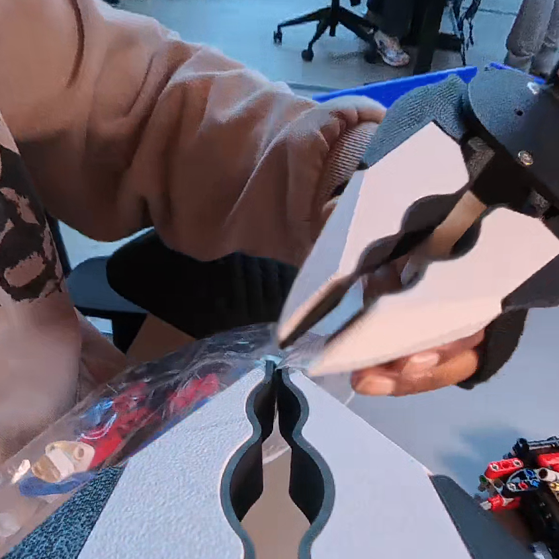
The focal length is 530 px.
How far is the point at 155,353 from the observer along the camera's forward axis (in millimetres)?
422

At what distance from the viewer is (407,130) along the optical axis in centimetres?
20.0

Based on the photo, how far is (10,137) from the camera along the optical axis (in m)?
0.372

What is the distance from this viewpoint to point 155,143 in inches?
16.49

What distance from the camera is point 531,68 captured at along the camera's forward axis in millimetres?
3412

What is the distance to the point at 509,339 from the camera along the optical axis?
0.644 feet

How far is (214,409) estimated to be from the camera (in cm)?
11.0

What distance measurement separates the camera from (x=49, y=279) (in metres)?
0.388

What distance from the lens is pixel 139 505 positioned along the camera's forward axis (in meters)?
0.081
